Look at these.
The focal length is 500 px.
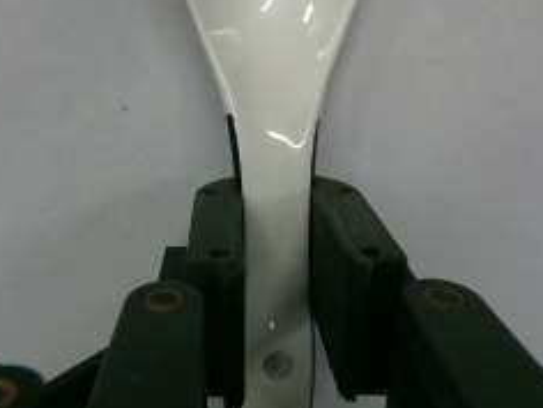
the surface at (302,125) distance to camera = 90 mm
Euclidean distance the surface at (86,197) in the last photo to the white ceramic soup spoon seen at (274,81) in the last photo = 51 mm
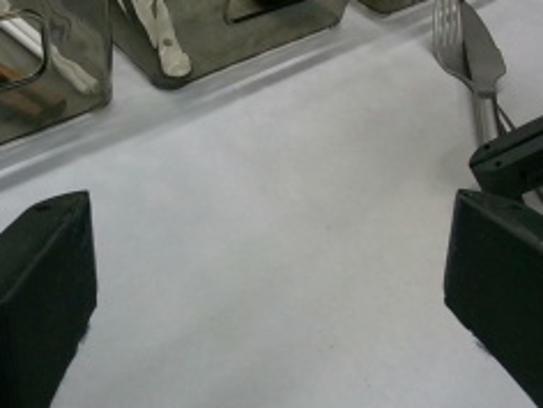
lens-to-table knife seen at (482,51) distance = 332 mm
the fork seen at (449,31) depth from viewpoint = 351 mm
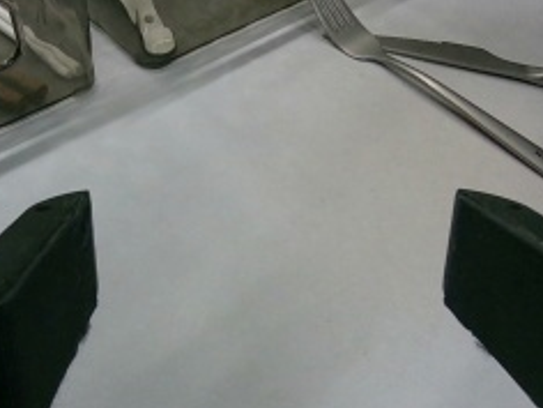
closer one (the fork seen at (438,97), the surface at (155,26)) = The surface at (155,26)
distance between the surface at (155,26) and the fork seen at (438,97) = 152 mm
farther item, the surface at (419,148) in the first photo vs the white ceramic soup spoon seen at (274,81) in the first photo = The surface at (419,148) in the first photo
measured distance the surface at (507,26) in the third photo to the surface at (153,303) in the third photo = 289 mm
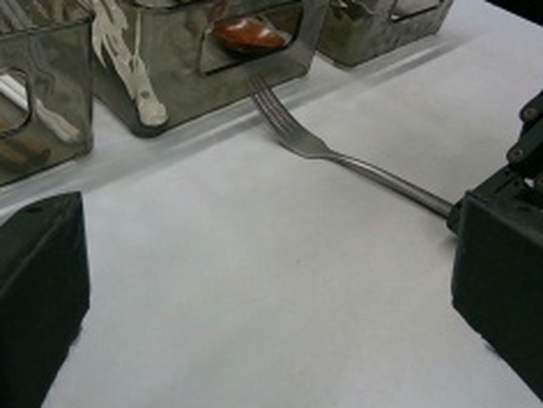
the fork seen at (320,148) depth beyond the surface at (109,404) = 130 mm
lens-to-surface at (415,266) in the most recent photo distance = 251 mm
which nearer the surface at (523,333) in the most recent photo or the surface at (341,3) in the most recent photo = The surface at (523,333) in the most recent photo
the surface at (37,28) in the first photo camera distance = 108 mm
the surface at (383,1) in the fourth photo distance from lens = 349 mm
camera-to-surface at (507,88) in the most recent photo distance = 413 mm
